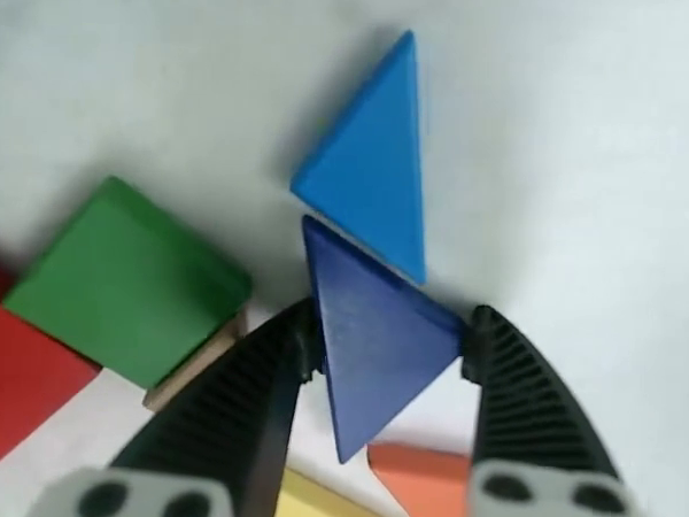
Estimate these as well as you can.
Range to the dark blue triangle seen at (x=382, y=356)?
About 11.7 cm.
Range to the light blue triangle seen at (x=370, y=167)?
About 9.8 cm.
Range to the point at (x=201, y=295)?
About 10.8 cm.
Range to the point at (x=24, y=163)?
About 10.0 cm.
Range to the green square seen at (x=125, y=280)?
About 10.5 cm.
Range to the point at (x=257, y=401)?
About 9.7 cm.
